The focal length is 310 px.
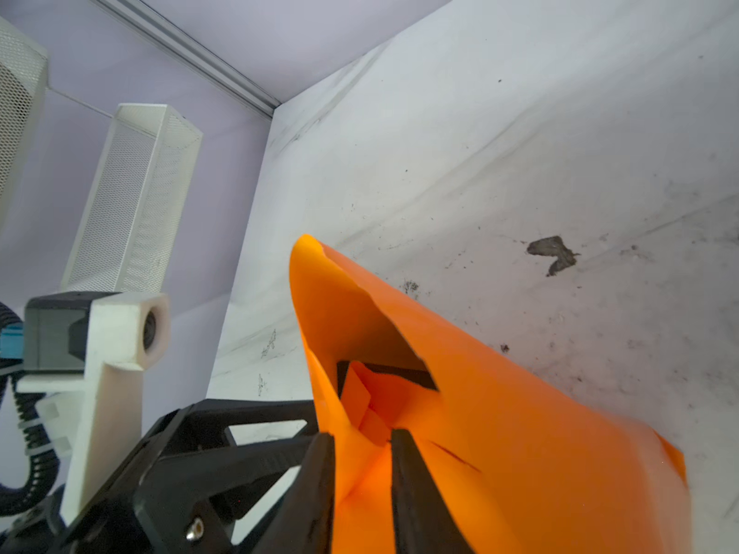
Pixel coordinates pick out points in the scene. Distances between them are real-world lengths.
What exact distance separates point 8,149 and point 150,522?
1.421 feet

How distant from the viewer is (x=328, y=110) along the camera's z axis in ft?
1.564

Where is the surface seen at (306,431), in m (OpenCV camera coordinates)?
(-0.038, 0.086, 0.188)

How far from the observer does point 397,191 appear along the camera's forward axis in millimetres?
341

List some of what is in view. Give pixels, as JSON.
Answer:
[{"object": "gift box", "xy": [410, 376]}]

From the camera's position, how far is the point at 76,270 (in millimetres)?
425

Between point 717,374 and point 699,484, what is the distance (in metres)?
0.052

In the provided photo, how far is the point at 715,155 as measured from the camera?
182mm

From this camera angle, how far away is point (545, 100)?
0.253 m

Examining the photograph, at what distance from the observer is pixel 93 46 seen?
443mm

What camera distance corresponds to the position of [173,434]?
16.1cm

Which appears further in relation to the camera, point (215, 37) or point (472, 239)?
point (215, 37)

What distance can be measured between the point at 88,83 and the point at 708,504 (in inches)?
29.53

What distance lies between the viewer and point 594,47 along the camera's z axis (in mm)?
236

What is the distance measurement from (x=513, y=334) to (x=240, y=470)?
0.193 m

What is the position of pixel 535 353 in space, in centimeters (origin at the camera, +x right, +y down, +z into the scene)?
(11.5, 5.0, 22.3)

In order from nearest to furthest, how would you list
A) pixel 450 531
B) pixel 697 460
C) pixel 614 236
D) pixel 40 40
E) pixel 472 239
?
1. pixel 450 531
2. pixel 697 460
3. pixel 614 236
4. pixel 472 239
5. pixel 40 40
